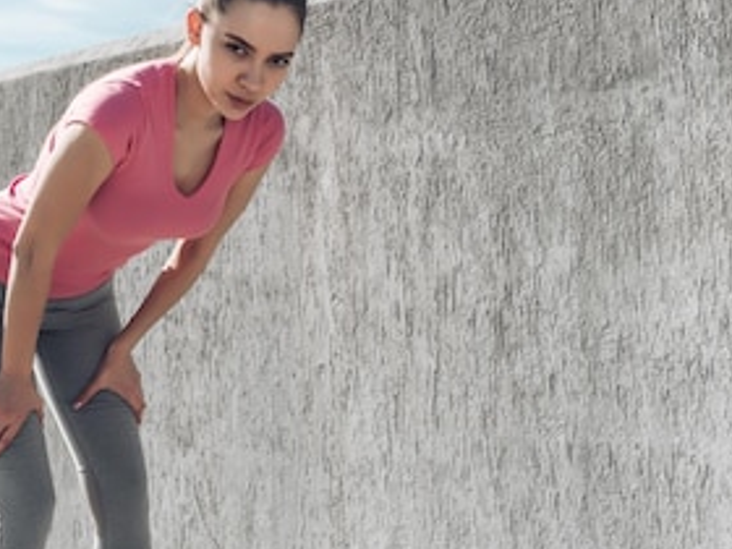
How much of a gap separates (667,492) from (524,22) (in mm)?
981

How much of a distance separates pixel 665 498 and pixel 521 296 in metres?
0.51

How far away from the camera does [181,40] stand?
4.01 meters

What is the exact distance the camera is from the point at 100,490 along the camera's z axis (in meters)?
3.14

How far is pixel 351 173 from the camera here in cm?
348

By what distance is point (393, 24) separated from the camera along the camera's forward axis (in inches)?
134

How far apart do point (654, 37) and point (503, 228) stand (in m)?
0.51

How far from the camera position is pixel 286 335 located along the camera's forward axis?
367 centimetres

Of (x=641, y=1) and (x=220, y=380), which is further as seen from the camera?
(x=220, y=380)

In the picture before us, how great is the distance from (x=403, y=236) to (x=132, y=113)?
79cm

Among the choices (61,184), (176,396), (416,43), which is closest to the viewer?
(61,184)

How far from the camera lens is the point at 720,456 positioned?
2741mm

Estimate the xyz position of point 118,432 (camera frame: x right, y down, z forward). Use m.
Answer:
(-0.52, 0.33, 3.15)

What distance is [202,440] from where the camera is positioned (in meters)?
3.95

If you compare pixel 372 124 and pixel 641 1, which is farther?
pixel 372 124

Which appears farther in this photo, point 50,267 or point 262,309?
point 262,309

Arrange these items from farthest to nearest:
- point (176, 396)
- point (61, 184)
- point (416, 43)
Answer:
point (176, 396), point (416, 43), point (61, 184)

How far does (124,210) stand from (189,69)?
30cm

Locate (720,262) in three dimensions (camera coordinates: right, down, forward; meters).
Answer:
(0.63, -0.02, 2.74)

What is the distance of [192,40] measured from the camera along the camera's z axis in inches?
115

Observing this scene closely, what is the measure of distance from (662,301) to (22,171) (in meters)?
2.54

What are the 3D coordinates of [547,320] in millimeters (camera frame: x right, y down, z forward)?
(361, 92, 3029)

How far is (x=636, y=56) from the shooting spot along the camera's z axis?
288 centimetres
